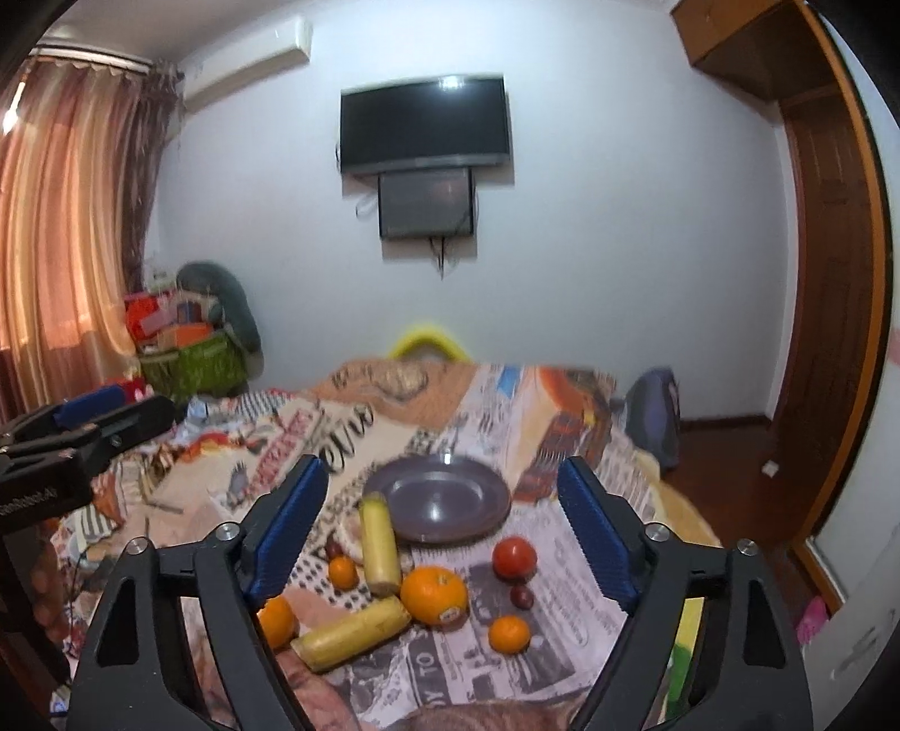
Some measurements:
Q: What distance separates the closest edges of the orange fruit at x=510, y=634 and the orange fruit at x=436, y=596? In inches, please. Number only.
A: 1.1
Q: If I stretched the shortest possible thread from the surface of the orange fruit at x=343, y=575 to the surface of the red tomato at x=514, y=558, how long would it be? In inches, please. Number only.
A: 5.5
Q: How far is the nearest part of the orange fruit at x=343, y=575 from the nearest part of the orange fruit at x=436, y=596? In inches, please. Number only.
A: 2.2
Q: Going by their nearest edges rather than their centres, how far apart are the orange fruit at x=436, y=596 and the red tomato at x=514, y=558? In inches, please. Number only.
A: 2.2
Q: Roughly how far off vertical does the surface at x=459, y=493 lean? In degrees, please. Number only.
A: 87
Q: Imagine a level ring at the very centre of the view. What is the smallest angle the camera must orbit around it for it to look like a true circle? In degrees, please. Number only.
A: 71
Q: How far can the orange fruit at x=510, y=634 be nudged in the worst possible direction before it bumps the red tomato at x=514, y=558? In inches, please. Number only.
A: 2.4
